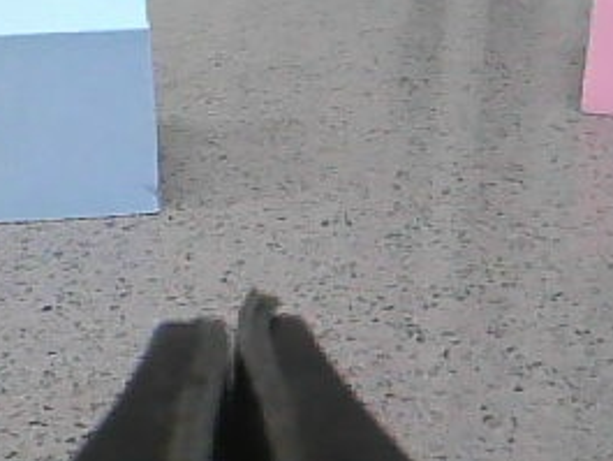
Question: How far does the tabletop at (461, 297) lie from the point of view of this shot? Reply in plain English.
Answer: I'd estimate 0.308 metres.

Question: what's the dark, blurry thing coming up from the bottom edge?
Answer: the gripper's fingers

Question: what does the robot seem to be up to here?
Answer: probably moving or picking up colored blocks

Question: Let me know the depth of the spot at pixel (463, 272). Reply in plain English.
Answer: Roughly 0.321 metres from the viewpoint.

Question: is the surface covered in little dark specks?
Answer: yes, it's speckled

Question: Compare the spot at (56, 98) with the spot at pixel (172, 100): which one is closer to the camera? Reply in plain English.
Answer: The spot at (56, 98) is nearer.

